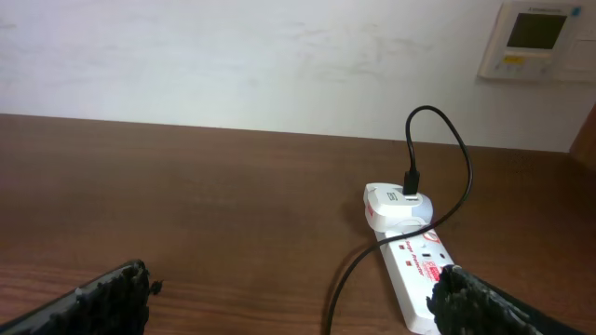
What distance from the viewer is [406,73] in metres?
0.56

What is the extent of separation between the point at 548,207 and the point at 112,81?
77.8cm

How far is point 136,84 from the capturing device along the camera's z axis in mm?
586

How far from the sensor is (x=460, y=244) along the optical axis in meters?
0.36

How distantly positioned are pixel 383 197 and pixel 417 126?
33.0 cm

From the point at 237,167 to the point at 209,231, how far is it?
5.96 inches

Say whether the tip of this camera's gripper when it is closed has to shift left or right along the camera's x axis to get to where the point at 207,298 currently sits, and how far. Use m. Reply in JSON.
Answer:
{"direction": "left", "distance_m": 0.082}

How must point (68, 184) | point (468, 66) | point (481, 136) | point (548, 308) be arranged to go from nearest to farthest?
point (548, 308)
point (68, 184)
point (468, 66)
point (481, 136)

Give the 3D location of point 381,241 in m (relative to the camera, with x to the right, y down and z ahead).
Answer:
(0.093, 0.081, 0.326)

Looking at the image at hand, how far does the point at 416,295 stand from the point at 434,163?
338 millimetres

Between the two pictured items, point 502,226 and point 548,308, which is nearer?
point 548,308

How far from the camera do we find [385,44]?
540mm

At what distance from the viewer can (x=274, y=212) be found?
396mm

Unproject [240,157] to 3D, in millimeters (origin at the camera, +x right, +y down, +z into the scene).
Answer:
(-94, -15, 523)

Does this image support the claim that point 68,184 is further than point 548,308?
Yes

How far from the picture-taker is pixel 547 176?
52.6 centimetres

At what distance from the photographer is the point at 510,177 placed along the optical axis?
1.700 ft

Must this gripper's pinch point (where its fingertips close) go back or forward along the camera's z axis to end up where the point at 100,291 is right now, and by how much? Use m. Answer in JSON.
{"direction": "back", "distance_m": 0.023}

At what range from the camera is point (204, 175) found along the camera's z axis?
46.5 cm

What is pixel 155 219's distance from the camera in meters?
0.37

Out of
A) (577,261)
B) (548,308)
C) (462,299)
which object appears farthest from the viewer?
(577,261)

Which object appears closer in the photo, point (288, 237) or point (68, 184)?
point (288, 237)

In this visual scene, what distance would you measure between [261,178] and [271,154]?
78 mm

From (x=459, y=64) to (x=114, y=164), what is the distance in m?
0.62

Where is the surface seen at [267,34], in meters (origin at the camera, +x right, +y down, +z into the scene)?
(-0.049, -0.236, 0.539)

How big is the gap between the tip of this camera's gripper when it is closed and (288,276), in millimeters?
225

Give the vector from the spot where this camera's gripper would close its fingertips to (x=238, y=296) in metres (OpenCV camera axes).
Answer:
(-0.053, 0.087, 0.188)
